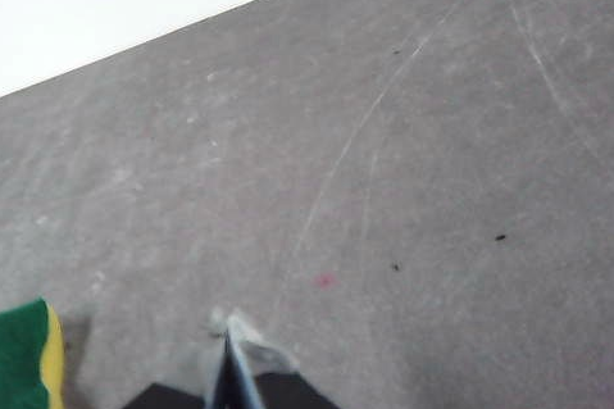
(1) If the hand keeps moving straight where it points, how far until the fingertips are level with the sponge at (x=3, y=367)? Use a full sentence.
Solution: Depth-wise, along the approach, the sponge at (x=3, y=367) lies in front of the fingers by 13.6 cm.
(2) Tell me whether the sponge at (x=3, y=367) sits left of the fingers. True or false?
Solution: true
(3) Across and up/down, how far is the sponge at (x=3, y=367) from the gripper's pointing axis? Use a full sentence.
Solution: The sideways and vertical offset from the gripper's axis to the sponge at (x=3, y=367) is 11.5 cm to the left and 10.8 cm down.
